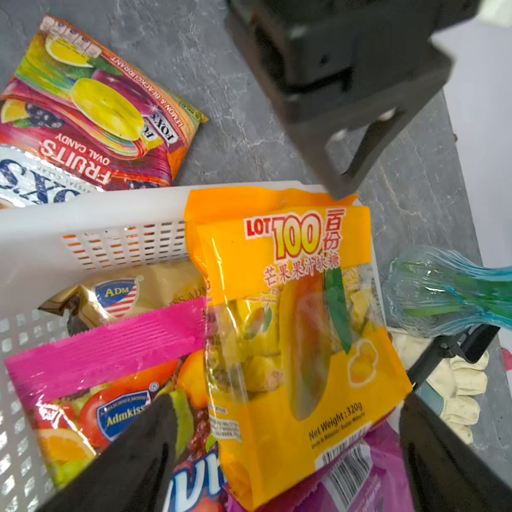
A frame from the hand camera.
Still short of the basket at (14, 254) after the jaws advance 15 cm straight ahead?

No.

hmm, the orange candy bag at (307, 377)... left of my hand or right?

right

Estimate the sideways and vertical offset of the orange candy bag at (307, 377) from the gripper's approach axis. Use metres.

0.013 right, 0.056 down

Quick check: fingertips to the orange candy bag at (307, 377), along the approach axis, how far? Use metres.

0.063

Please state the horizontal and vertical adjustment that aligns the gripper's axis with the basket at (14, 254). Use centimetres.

13.5 left, 2.2 up

